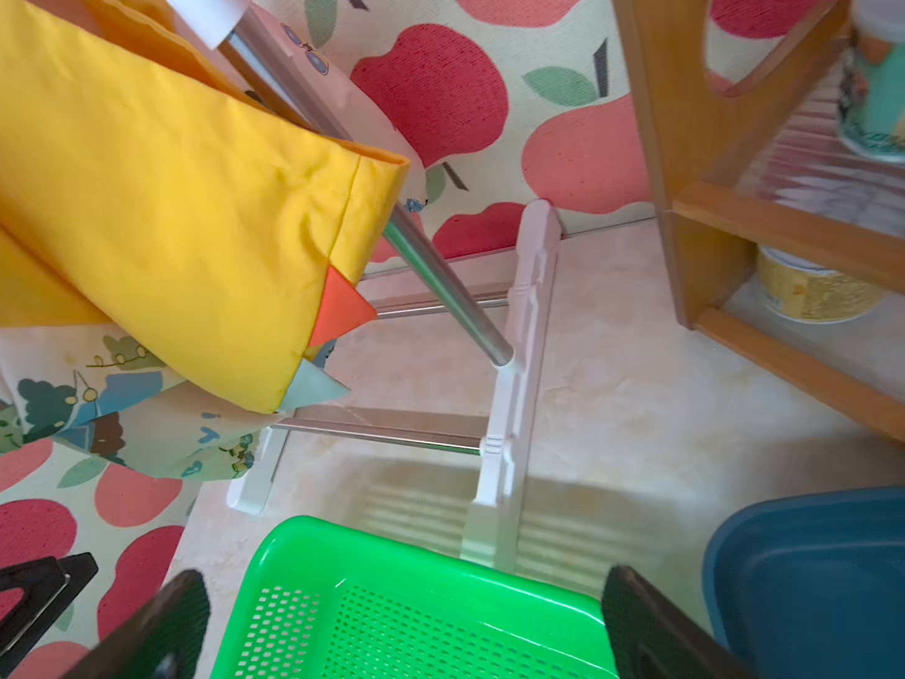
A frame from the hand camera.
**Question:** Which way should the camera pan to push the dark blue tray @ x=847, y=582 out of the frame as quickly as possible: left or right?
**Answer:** Left.

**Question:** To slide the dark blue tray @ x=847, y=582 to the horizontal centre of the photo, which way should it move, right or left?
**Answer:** Left.

